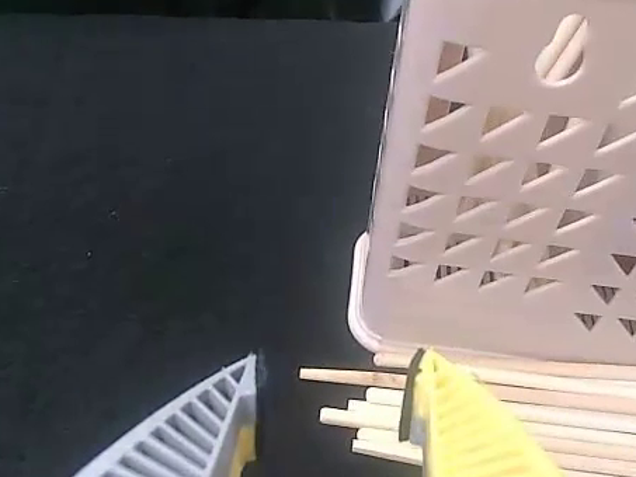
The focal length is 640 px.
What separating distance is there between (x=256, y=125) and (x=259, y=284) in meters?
0.111

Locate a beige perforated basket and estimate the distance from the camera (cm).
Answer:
[569, 178], 17.6 cm

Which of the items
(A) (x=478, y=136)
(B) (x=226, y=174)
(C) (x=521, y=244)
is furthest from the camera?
(B) (x=226, y=174)

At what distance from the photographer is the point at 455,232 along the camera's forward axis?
7.82 inches

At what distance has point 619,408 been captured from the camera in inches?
9.13

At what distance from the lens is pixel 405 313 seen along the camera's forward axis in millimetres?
234

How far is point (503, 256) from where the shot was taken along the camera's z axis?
0.667 feet

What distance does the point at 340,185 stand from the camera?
0.315 m

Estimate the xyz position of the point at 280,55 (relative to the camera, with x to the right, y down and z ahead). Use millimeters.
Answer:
(-23, -112, 395)

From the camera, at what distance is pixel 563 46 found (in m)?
0.152

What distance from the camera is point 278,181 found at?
31.4cm

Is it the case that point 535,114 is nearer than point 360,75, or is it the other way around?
point 535,114

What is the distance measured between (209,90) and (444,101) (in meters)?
0.222

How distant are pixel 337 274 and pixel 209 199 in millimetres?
73

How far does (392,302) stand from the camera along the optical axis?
23.0 centimetres

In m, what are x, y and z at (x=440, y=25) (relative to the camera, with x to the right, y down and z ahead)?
(0.028, -0.049, 0.148)

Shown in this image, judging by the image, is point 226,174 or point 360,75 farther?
point 360,75

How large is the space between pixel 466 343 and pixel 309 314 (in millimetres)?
63
